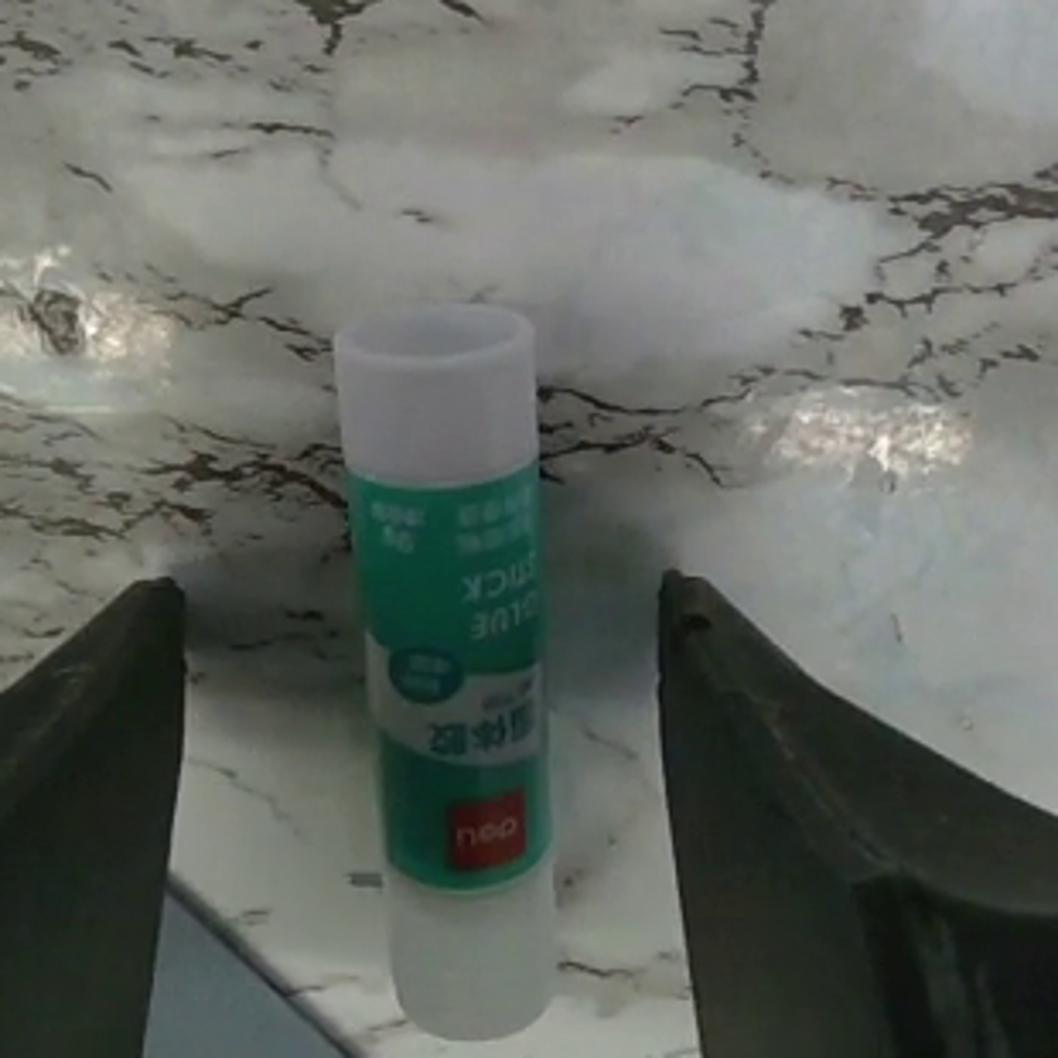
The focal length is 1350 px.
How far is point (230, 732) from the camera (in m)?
0.159
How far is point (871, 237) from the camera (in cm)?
13.6
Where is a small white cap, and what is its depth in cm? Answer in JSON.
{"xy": [476, 953], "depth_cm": 15.2}
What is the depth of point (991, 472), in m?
0.146
